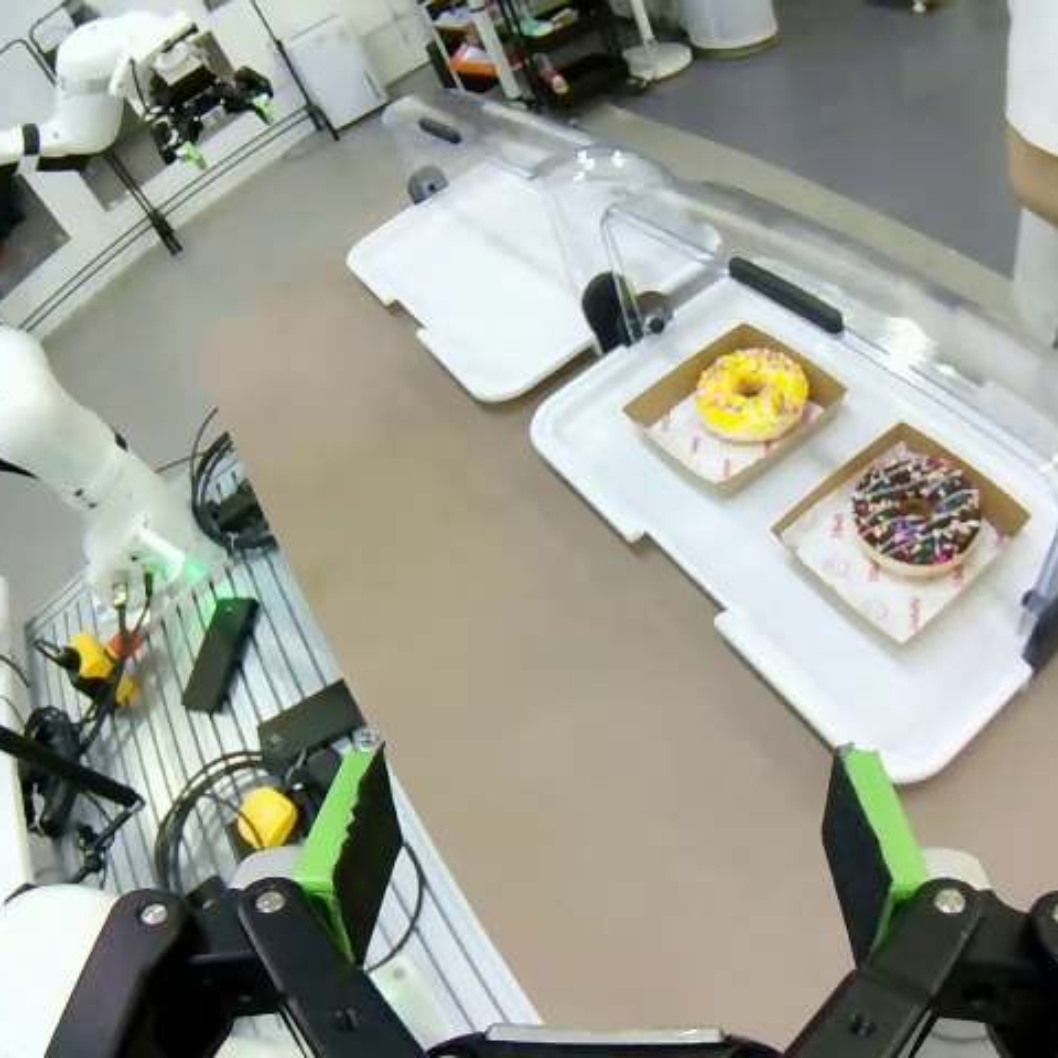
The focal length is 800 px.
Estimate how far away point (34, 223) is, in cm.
317.2
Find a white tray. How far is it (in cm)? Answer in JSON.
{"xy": [913, 699], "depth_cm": 47.8}
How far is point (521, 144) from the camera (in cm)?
68.5
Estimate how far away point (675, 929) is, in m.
0.457
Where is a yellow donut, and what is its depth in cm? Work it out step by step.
Position in the image: (752, 395)
Edge pixels: (697, 395), (807, 395)
Size in the image = 807 - 697 = 110 px
Actual size: about 9.1 cm
Distance from the camera = focal length * actual size / size in the image = 800 * 9.1 / 110 = 66.2 cm
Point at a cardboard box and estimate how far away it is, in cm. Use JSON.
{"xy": [721, 463], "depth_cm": 62.7}
